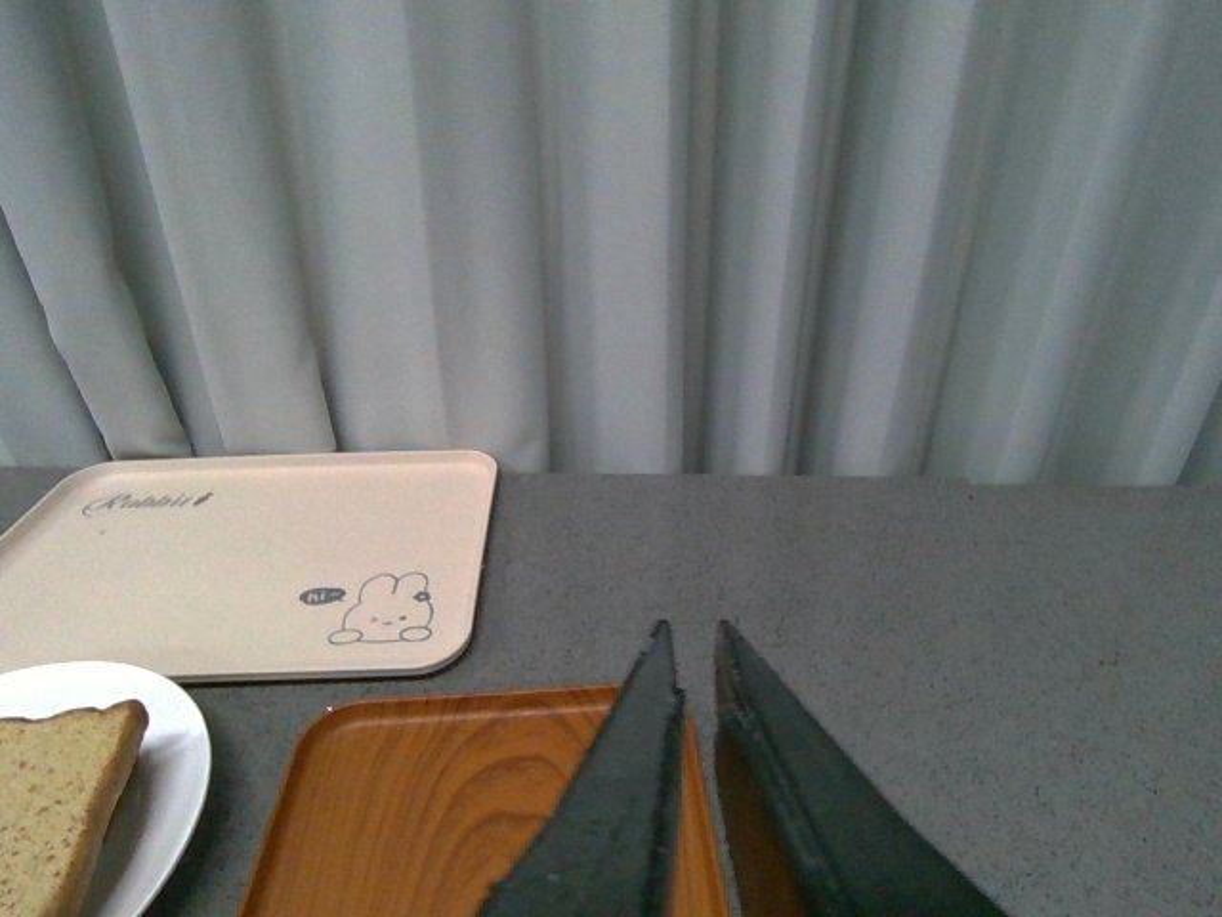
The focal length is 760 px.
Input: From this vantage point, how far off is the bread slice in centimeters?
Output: Approximately 34.7 cm
